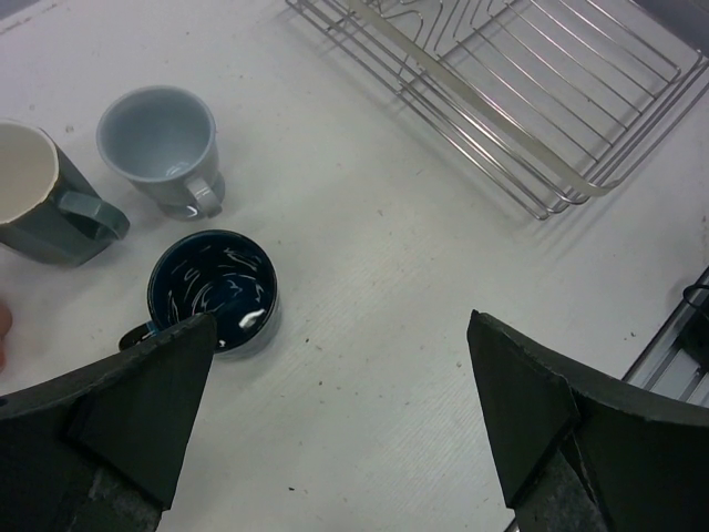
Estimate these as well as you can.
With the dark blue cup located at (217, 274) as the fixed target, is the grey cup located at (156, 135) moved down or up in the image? down
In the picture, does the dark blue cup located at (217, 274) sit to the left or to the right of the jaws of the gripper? left
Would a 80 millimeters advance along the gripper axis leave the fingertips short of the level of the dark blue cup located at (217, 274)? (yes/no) Yes.
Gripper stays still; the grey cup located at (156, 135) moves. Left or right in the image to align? right
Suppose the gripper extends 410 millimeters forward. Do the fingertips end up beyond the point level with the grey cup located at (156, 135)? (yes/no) Yes.
